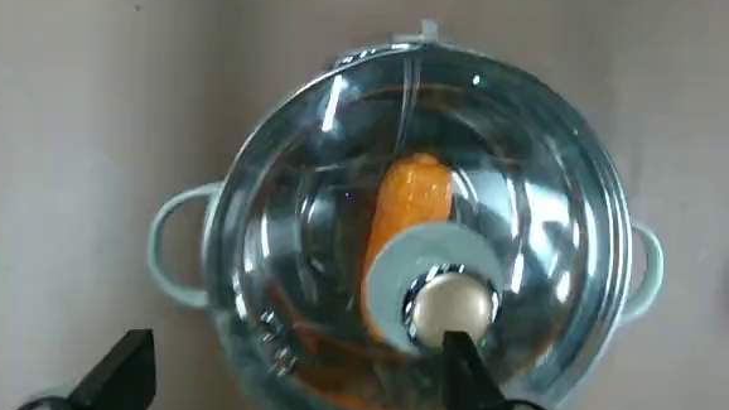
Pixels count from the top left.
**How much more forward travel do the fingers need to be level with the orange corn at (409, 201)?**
Around 17.1 centimeters.

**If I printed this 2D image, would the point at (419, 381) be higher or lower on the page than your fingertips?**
Lower.

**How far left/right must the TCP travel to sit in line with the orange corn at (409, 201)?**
5.9 centimeters to the right.

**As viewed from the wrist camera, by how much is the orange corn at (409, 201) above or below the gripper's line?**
1.5 centimeters up.

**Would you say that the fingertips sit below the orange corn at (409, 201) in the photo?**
Yes.

